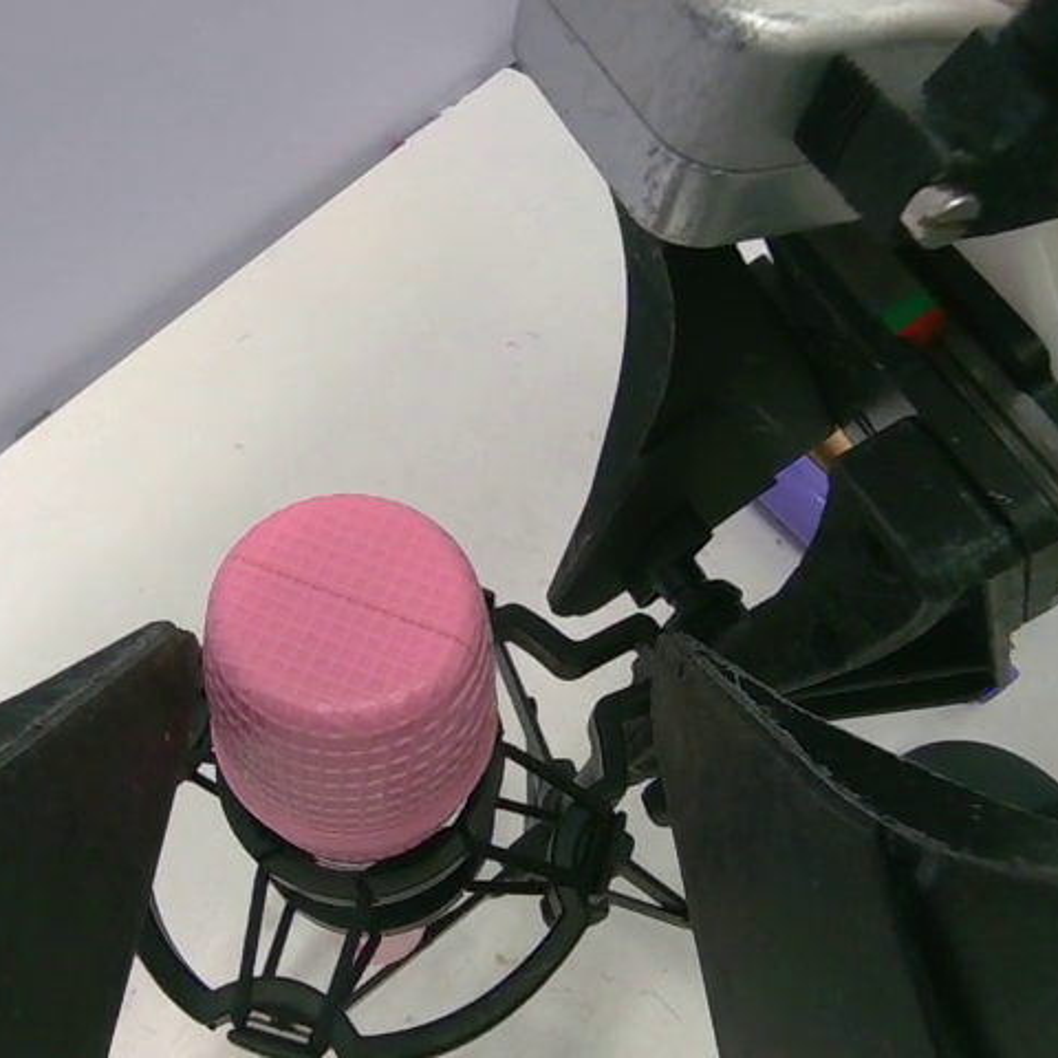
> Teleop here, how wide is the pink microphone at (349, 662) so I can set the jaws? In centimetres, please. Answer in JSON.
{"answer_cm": 3.7}
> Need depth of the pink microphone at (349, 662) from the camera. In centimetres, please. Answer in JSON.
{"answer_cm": 11.9}
